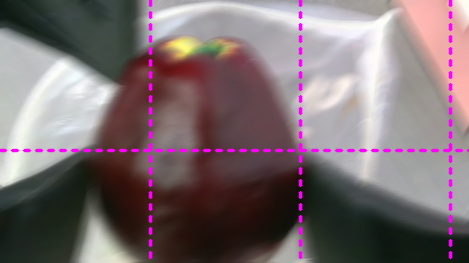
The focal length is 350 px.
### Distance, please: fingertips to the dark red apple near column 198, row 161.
around 5.2 centimeters

